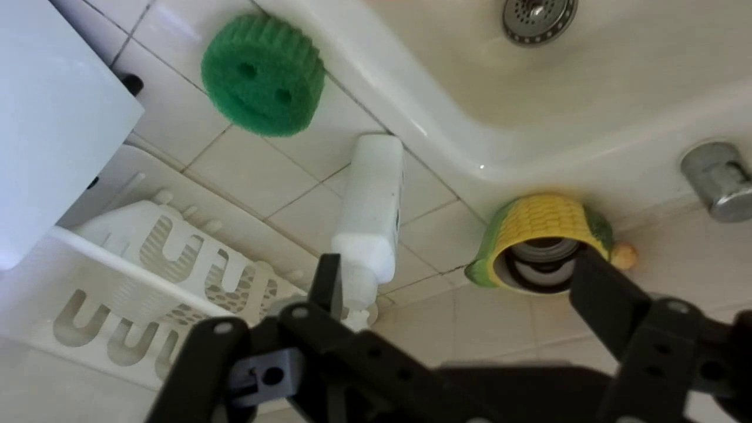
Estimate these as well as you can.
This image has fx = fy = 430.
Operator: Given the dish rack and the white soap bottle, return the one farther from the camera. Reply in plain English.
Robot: Seen from the camera, of the dish rack and the white soap bottle the further one is the dish rack.
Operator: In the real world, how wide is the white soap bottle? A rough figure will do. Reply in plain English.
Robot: For the white soap bottle, the width is 0.05 m.
